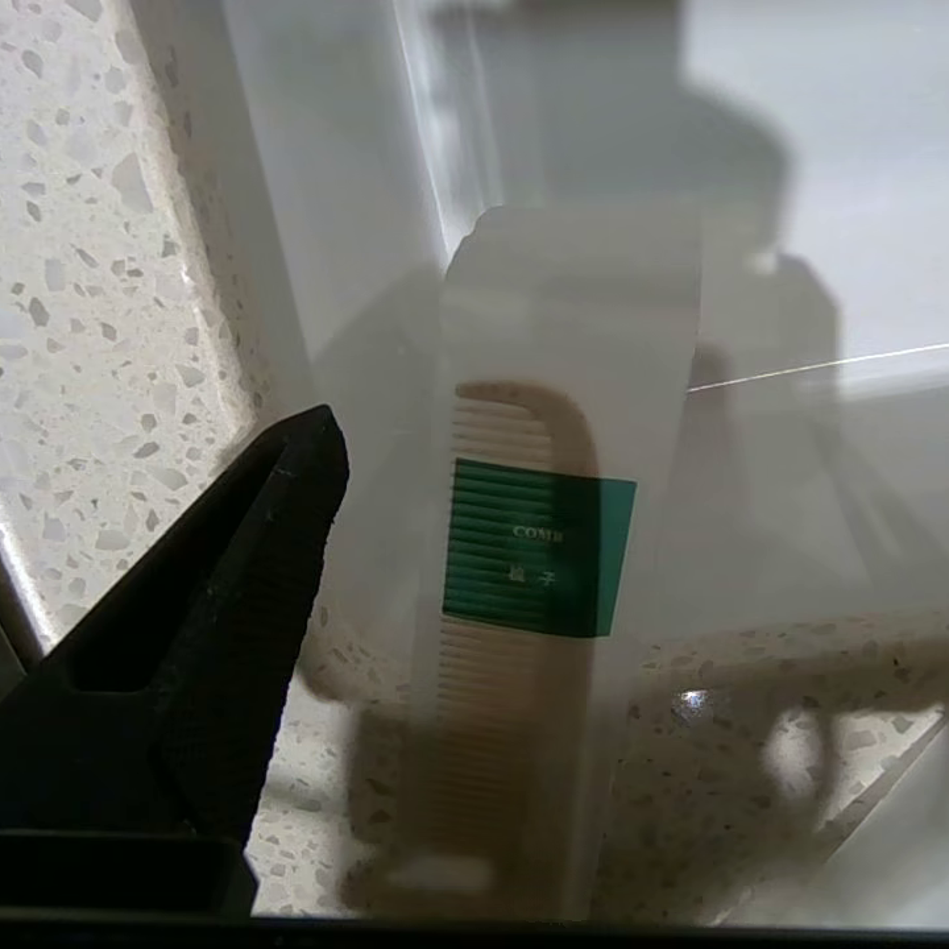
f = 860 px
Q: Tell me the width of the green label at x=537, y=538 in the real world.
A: about 3 centimeters
